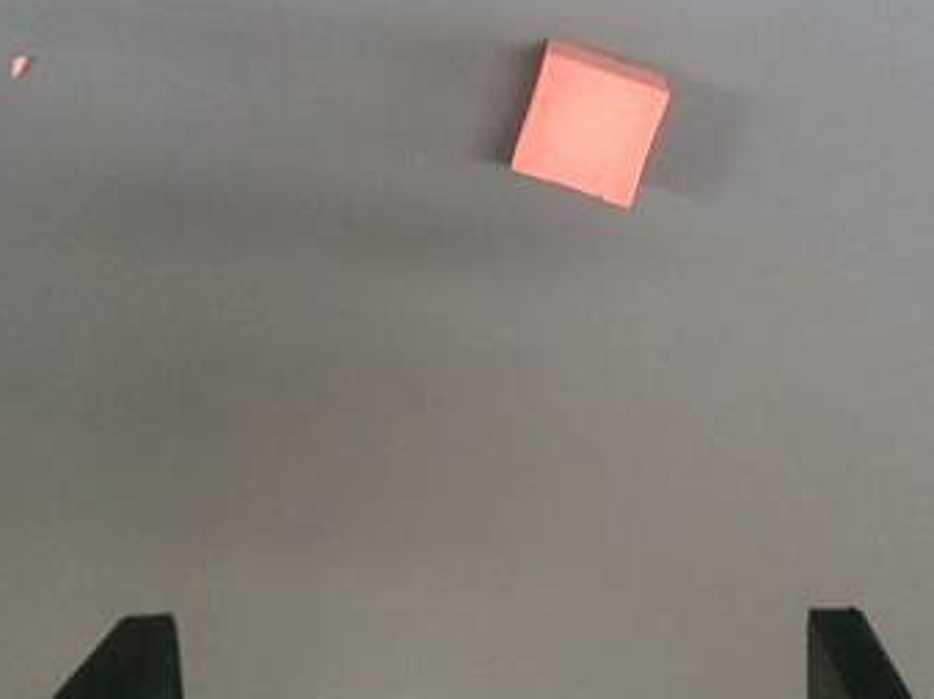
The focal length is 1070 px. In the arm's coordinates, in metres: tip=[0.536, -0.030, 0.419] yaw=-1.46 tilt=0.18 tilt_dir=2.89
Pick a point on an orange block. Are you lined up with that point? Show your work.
Orange block: at (593, 122)
Where the gripper would land: (583, 150)
Gap right in the image ≈ 0.005 m
Gap up in the image ≈ 0.014 m
Image right, in the arm's axes = (cos(yaw), sin(yaw)) = (cos(-1.46), sin(-1.46)) = (0.111, -0.994)
Image up, in the arm's axes = (-sin(yaw), cos(yaw)) = (0.994, 0.111)
Move = gap right × image right + gap up × image up = 0.005 × (0.111, -0.994) + 0.014 × (0.994, 0.111) = (0.014, -0.003) m
Target = tip + move = (0.536, -0.030) + (0.014, -0.003) = (0.550, -0.033) m
Distance to move = √(0.014² + (-0.003)²) = 0.014 m
Lined up (within 0.02 m)? 0.014 < 0.02, so yes
